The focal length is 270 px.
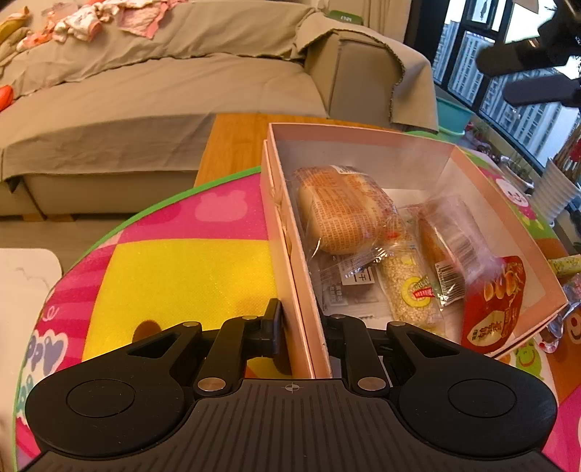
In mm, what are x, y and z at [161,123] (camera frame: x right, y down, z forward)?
(-332, -301, 596)

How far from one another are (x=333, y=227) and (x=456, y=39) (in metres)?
3.850

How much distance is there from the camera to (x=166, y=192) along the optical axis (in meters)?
0.763

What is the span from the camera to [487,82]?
6.489ft

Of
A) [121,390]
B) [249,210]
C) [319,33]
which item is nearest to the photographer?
[121,390]

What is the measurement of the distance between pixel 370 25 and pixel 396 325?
47.28 inches

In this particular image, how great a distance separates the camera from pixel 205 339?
8.8cm

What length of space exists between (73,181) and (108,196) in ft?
0.490

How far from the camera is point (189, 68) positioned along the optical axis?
76.3 centimetres

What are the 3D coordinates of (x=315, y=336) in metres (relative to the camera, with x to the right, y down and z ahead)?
(0.009, 0.036, 0.097)

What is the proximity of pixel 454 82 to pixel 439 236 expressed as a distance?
142.34 inches

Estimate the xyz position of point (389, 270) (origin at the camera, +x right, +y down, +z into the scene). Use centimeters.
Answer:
(6.8, 2.1, 17.9)

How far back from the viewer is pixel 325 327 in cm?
9.9

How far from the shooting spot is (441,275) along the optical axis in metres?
0.173

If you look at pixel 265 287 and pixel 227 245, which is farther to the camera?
pixel 227 245

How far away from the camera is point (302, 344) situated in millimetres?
105

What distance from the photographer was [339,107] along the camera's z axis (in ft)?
2.079

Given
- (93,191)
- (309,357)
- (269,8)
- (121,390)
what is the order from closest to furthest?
(121,390), (309,357), (93,191), (269,8)

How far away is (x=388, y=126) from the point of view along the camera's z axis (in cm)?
67.7

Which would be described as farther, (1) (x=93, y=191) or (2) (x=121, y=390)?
(1) (x=93, y=191)

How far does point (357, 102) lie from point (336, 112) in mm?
63

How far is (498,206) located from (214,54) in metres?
1.178

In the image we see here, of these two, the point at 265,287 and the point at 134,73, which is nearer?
the point at 265,287
